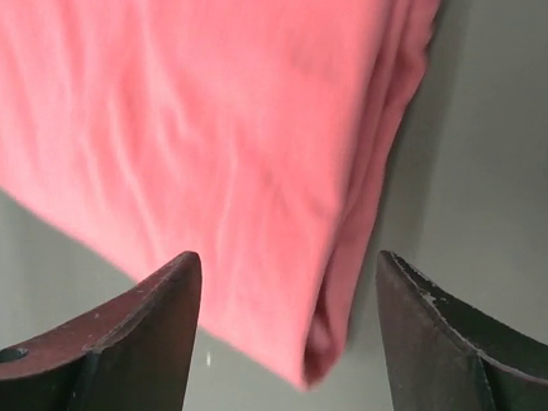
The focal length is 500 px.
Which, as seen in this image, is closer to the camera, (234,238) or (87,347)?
(87,347)

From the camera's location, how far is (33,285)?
0.409m

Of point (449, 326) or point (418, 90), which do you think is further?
point (418, 90)

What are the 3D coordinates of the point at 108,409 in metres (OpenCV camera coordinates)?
(-0.025, 0.031, 0.074)

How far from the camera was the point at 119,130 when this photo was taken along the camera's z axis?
268mm

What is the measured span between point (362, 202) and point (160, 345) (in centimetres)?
11.8

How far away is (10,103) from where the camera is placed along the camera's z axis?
0.319 m

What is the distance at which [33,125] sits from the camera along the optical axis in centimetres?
31.5

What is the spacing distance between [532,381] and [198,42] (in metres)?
0.204

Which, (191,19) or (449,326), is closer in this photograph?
(449,326)

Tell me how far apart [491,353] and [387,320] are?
5.5 cm

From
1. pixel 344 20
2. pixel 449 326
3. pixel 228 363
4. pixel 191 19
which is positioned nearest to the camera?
pixel 449 326

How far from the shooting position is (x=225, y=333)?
0.793 feet

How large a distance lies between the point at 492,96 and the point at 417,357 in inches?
4.52

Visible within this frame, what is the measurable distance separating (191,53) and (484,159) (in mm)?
138

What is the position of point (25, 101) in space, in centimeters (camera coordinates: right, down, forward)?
(-15.9, -6.6, 31.3)

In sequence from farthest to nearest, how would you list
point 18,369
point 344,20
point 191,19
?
point 191,19, point 344,20, point 18,369

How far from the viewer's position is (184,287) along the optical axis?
0.399 feet

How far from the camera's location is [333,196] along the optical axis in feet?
0.638

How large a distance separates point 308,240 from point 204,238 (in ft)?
0.201

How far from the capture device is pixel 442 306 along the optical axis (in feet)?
0.320

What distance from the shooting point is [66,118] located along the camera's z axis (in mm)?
296

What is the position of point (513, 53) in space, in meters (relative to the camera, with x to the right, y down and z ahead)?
(0.084, -0.053, 0.167)
